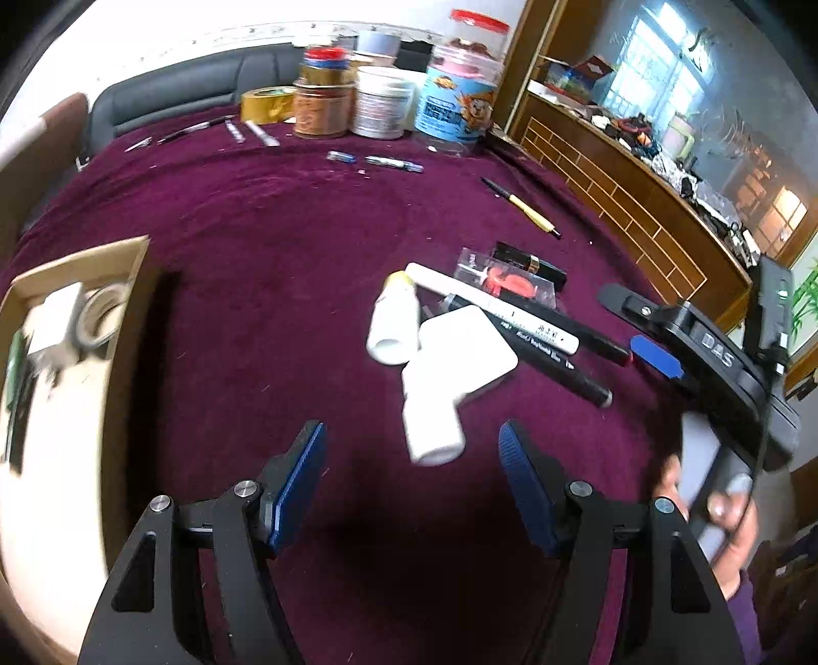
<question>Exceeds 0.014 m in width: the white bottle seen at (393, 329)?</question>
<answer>yes</answer>
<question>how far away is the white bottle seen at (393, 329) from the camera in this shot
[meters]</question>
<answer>roughly 0.175 m</answer>
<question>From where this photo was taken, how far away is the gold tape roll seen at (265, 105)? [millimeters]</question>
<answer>roughly 348 mm</answer>
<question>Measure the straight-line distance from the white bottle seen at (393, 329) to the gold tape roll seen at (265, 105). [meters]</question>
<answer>roughly 0.465 m</answer>
